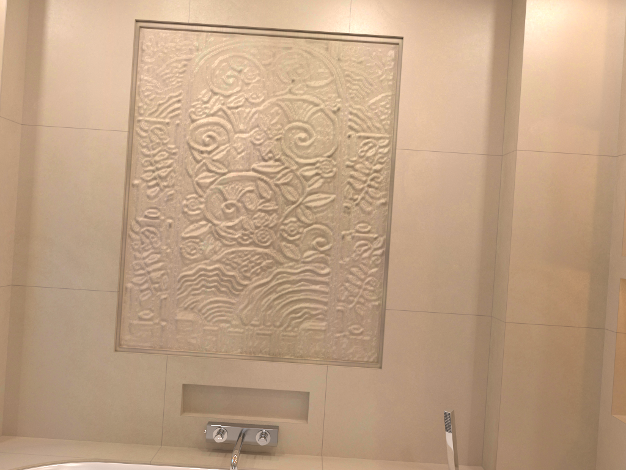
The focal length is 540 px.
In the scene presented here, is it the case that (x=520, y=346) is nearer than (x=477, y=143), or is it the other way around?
(x=520, y=346)

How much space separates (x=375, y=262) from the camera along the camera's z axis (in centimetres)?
218

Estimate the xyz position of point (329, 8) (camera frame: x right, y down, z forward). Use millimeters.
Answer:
(67, -898, 2155)

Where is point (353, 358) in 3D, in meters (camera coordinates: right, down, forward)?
(0.16, 0.50, 2.18)

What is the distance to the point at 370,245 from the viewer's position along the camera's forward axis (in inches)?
86.0

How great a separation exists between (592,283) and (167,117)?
176 centimetres

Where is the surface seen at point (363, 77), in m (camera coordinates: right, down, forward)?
(0.20, -0.63, 2.18)

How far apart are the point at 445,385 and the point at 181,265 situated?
3.81ft

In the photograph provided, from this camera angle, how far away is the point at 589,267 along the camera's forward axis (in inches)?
79.1

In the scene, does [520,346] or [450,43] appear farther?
[450,43]

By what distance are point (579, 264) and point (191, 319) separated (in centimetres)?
151

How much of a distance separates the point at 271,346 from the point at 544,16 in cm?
163

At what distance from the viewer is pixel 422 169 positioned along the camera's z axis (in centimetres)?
216

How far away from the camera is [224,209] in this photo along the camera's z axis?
86.0 inches

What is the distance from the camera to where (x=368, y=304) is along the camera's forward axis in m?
2.19

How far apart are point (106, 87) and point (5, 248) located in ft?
2.42

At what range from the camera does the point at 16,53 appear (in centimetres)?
209

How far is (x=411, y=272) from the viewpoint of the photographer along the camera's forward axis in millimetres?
2159

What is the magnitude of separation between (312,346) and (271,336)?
17 cm

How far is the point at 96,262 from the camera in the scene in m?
2.16

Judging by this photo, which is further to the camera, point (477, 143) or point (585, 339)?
point (477, 143)
